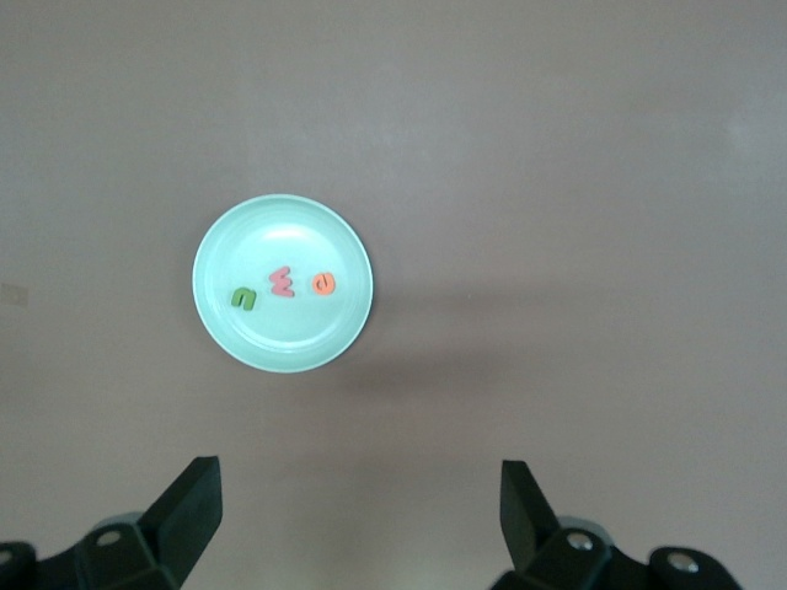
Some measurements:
Prompt: how wide is the blue plate near x=283, y=269, more than 10 centimeters? Write 1 for yes and 0 for no.
Response: 1

Prompt: Report the depth value at the blue plate near x=283, y=269.
Response: Around 54.1 centimeters.

